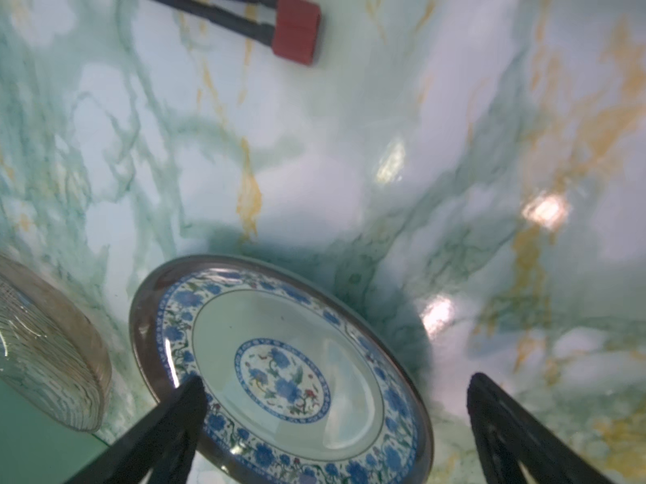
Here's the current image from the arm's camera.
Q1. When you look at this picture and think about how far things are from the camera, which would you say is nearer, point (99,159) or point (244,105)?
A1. point (244,105)

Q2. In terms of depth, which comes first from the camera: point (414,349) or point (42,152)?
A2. point (414,349)

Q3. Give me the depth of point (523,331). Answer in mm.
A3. about 89mm

